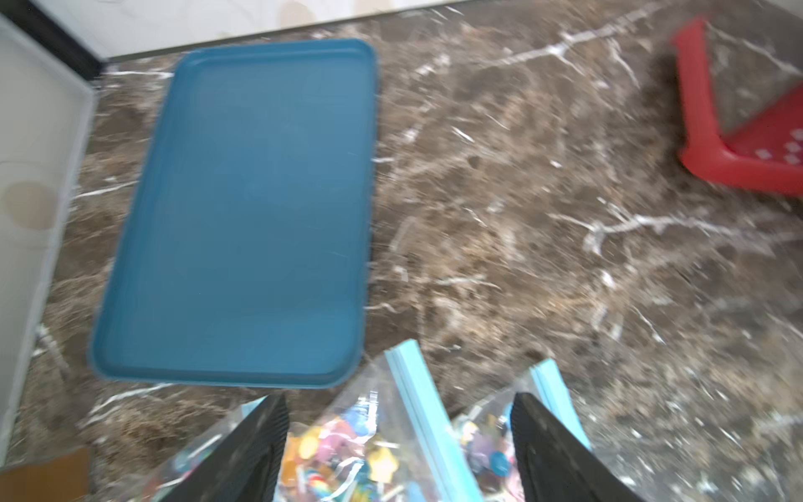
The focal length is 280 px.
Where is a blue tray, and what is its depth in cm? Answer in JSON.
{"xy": [243, 208], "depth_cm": 31.2}
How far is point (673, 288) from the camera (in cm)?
25.7
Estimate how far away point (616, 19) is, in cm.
34.8
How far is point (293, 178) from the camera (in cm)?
31.6
